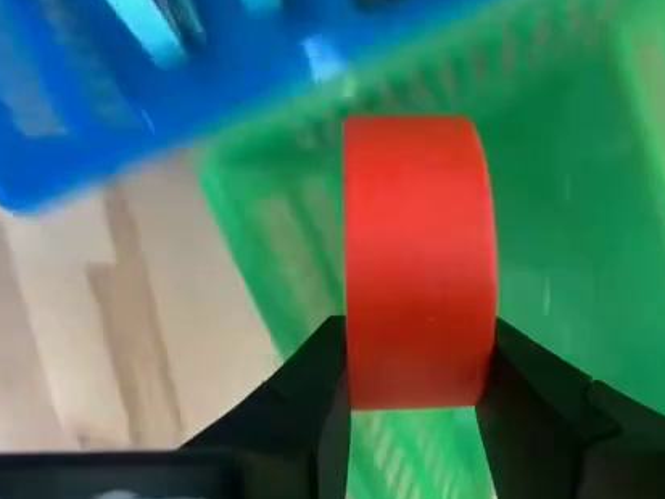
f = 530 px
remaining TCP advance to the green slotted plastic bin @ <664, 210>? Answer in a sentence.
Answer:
The fingertips would come level with the green slotted plastic bin @ <664, 210> after a forward move of 0.051 m.
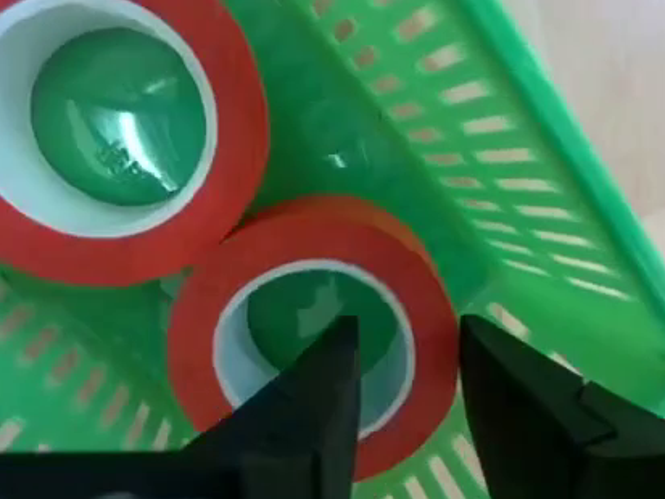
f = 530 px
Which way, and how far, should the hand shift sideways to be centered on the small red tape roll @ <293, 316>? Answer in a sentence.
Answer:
The off-center distance of the small red tape roll @ <293, 316> from the gripper centerline is 0.031 m left.
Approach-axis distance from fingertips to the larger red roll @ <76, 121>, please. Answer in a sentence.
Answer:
The axial distance from the jaws to the larger red roll @ <76, 121> is 0.020 m.
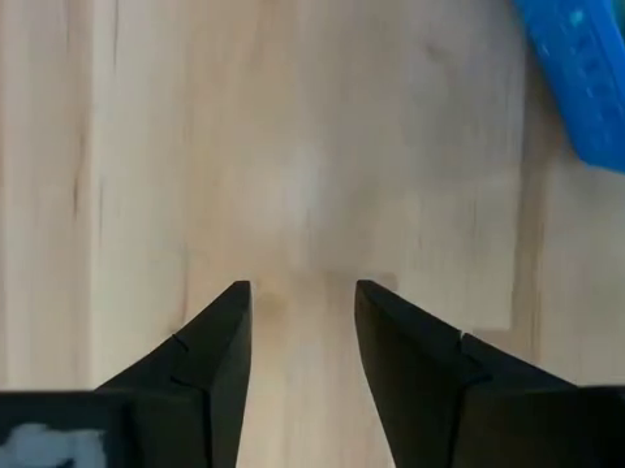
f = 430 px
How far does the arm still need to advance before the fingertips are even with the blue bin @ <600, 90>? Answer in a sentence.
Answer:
For the fingertips to be even with the blue bin @ <600, 90>, the arm must advance 0.034 m.
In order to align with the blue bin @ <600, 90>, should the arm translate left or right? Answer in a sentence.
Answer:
The side of the gripper that the blue bin @ <600, 90> is on is the right.
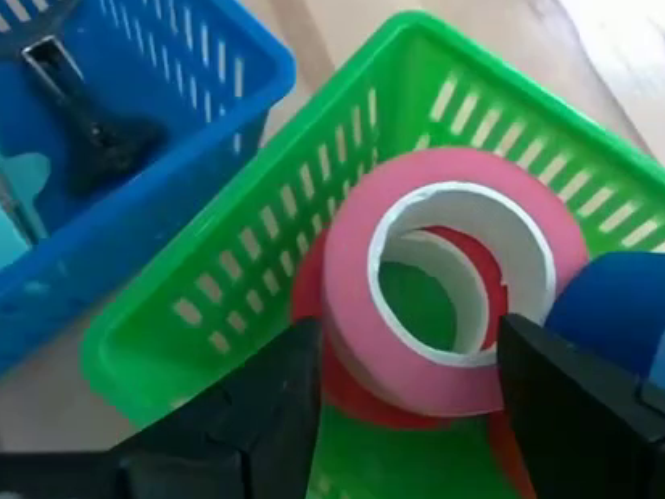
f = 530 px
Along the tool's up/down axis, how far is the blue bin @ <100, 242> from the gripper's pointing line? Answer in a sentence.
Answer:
Aligning the fingers with the blue bin @ <100, 242>, as seen in the wrist camera, takes a vertical move of 0.019 m up.
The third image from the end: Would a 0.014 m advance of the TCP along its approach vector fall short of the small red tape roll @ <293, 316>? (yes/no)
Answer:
Yes
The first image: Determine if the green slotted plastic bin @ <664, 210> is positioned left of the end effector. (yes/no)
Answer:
No
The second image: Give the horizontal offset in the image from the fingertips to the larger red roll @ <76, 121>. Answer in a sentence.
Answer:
In the left-right direction, the larger red roll @ <76, 121> is displaced from the claw by 0.075 m left.
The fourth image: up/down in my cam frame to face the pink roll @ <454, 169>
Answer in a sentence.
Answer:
Going by the hand-eye camera, the hand must shift toward the pink roll @ <454, 169> up.
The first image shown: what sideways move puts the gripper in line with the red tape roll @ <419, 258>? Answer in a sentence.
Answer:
To line the gripper up with the red tape roll @ <419, 258>, it needs to move 0.003 m left.
